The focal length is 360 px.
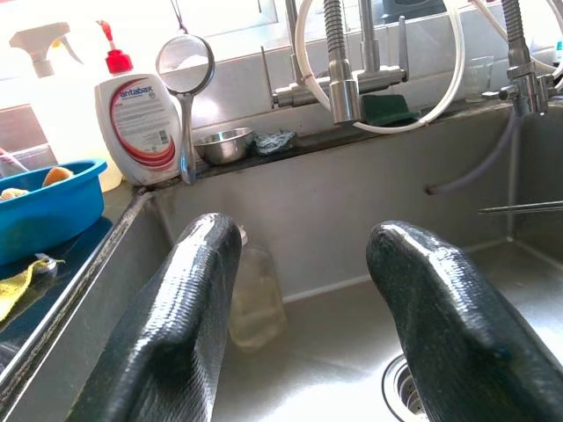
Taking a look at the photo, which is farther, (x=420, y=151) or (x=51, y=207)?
(x=420, y=151)

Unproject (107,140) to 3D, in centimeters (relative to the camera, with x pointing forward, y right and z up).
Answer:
(44.5, -22.2, 8.7)

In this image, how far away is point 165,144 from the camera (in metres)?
0.460

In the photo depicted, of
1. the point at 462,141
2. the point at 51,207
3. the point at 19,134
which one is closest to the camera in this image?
the point at 51,207

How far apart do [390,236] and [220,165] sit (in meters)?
0.412

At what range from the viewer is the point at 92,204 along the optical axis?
0.346 meters

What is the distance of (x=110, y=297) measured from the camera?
280 mm

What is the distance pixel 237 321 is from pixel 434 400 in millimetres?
444

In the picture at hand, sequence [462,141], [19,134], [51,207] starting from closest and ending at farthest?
[51,207]
[19,134]
[462,141]

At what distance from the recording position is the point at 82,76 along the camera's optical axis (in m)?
0.439

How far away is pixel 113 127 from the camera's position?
43.8 cm

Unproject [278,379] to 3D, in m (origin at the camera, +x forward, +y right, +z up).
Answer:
(0.447, -0.008, -0.215)

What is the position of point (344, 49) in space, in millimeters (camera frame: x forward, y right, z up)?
(287, 49, 129)

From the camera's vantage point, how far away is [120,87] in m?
0.427

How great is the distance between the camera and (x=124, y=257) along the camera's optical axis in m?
0.332

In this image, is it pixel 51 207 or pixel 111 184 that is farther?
pixel 111 184

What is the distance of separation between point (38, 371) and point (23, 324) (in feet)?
0.145

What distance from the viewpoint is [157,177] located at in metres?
0.465

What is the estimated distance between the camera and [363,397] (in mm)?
401

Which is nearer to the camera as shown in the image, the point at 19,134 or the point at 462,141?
the point at 19,134

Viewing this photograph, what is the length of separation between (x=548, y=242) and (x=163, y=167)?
22.02 inches

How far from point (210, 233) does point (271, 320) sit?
1.479ft

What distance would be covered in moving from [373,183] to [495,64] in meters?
0.246
